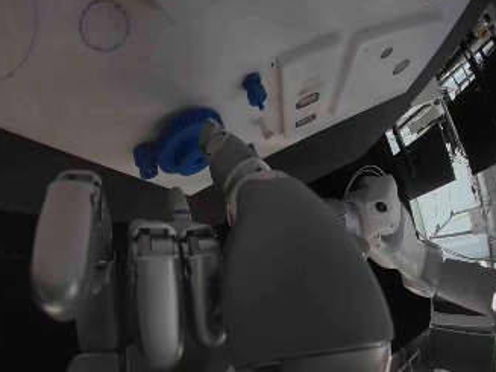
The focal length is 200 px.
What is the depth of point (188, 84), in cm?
12.3
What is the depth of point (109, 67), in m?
0.09
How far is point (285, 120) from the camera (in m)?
0.20
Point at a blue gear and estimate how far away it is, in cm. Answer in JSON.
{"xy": [178, 148], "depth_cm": 15.2}
